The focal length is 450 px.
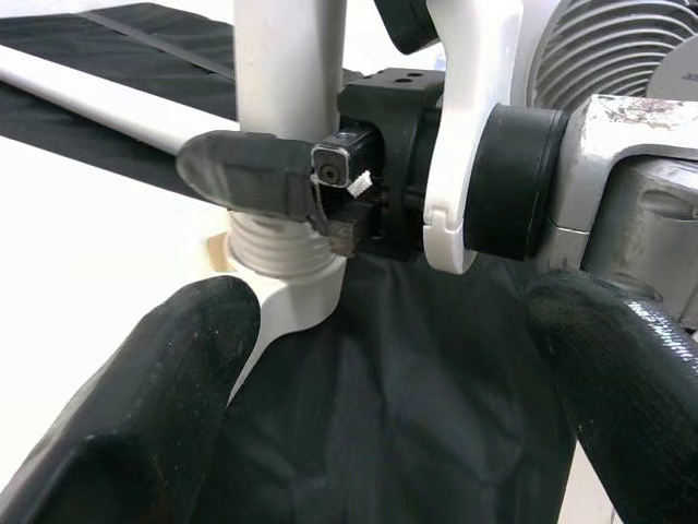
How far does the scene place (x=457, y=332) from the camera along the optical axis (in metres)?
0.217

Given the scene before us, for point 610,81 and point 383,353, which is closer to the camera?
point 383,353

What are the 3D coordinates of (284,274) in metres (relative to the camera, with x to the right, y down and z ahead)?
(-0.029, 0.006, 0.182)

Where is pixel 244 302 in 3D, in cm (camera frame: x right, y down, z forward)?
(-2.3, 0.9, 9.2)

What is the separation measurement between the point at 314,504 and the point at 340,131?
0.121m

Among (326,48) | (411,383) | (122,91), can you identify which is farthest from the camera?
(122,91)

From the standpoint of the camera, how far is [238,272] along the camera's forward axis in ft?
0.610

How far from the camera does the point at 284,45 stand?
13.6 centimetres

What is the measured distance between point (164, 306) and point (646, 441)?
77 mm

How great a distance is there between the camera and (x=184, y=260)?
0.203m

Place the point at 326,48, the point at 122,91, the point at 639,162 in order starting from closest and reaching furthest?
the point at 639,162 → the point at 326,48 → the point at 122,91

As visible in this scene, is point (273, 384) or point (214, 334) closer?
point (214, 334)

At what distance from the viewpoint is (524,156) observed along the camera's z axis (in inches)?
4.35

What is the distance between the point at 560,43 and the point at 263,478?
36.9cm

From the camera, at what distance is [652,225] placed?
0.096 metres

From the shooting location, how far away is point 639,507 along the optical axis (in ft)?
0.210

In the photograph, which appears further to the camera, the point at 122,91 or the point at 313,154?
the point at 122,91

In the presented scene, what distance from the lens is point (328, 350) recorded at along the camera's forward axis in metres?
0.200

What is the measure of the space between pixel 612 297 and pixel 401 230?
6.8 centimetres

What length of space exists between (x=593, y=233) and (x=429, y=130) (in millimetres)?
49

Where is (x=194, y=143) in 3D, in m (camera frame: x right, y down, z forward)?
(-0.053, -0.039, 0.149)

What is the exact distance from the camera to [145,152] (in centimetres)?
29.0

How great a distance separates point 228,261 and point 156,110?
0.488ft
